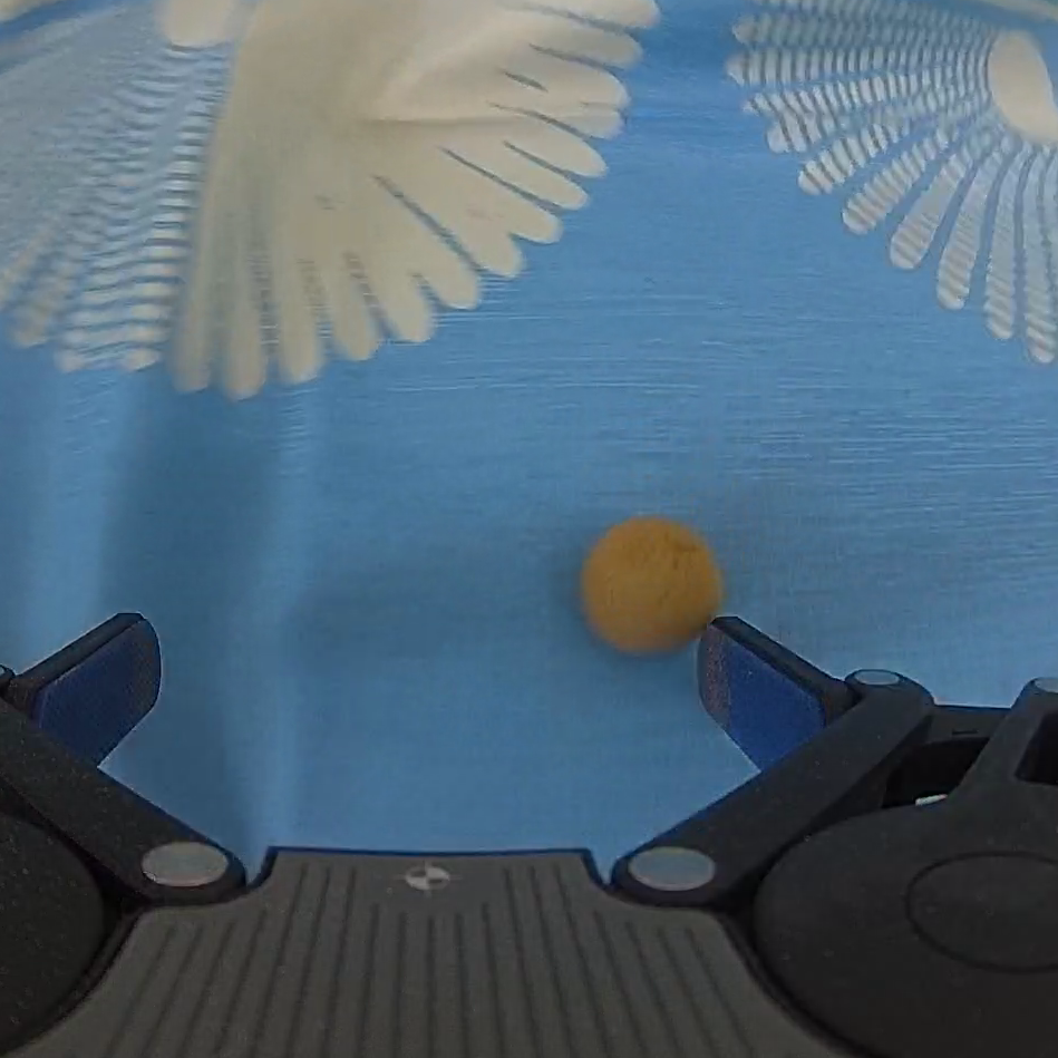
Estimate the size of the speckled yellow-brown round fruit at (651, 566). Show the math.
Physical size ≈ 2.6 cm
Opposite edges: (651, 517), (651, 652)
Apparent size = 652 - 517 = 135 px
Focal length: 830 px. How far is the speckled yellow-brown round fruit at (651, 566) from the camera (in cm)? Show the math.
Depth = focal length * physical size / apparent size = 830 * 2.6 / 135 = 16.0 cm
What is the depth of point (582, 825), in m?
0.142
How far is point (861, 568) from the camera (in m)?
0.160
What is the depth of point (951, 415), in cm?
17.4
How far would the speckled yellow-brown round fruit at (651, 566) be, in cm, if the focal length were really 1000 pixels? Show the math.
Depth = focal length * physical size / apparent size = 1000 * 2.6 / 135 = 19.3 cm
